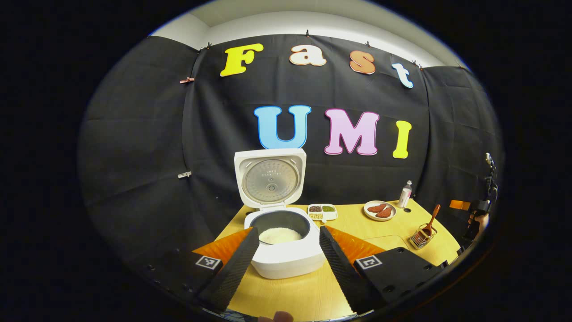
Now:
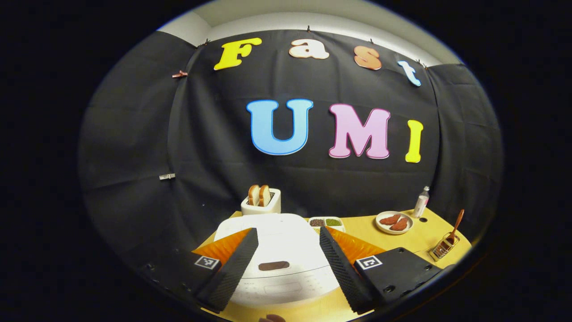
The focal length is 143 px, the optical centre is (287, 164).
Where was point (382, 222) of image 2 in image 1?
[369, 210]
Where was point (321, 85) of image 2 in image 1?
[319, 91]
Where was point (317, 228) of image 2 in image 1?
[315, 217]
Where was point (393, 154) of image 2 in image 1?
[381, 151]
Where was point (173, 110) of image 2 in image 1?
[183, 114]
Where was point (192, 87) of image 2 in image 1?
[201, 92]
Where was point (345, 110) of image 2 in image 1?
[339, 114]
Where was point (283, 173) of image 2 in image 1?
hidden
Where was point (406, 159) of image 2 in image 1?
[394, 155]
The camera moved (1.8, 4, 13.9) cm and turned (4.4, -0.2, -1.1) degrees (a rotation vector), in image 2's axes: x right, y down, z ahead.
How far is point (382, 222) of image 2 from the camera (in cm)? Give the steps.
In image 1: (369, 210)
Lens distortion: too large to triangulate
Estimated depth ≈ 50.9 cm
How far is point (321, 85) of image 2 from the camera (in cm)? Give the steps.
In image 1: (319, 91)
Lens distortion: too large to triangulate
Estimated depth ≈ 60.5 cm
